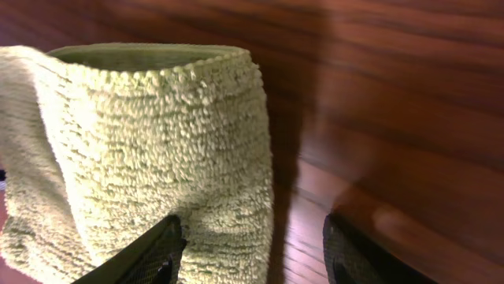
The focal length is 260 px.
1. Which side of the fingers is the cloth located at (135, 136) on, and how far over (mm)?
left by 37 millimetres
